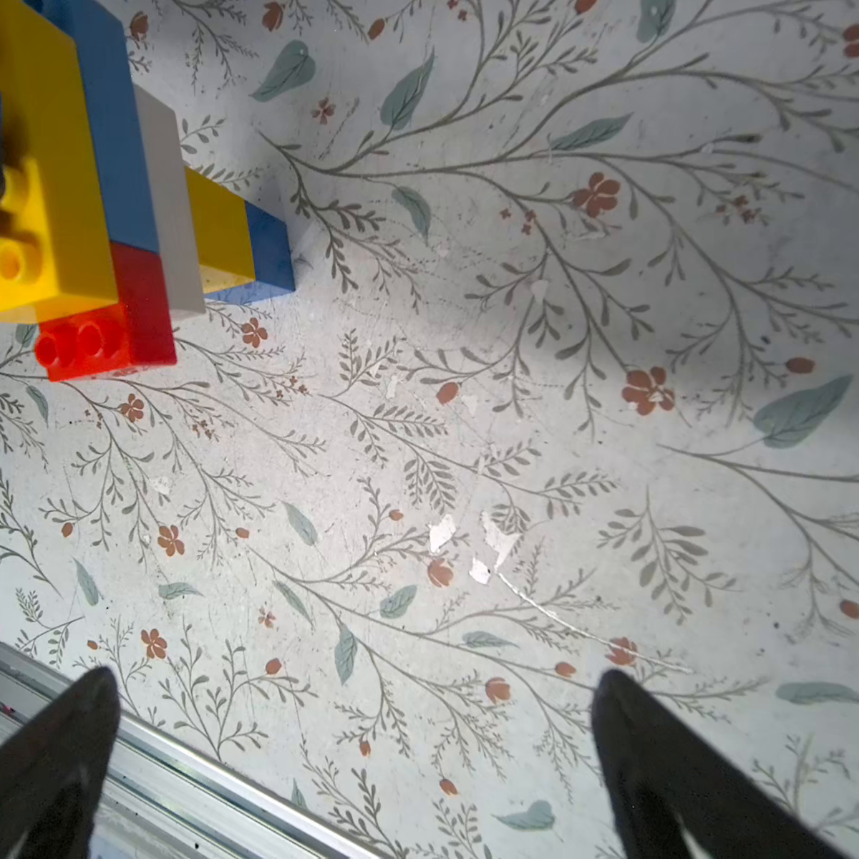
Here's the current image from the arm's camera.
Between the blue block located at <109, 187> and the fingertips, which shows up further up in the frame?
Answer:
the blue block located at <109, 187>
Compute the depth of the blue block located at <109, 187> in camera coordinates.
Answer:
131 millimetres
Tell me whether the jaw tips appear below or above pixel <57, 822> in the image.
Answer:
above
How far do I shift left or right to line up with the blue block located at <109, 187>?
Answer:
left by 69 millimetres
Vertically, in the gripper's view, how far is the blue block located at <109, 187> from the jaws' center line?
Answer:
up by 82 millimetres
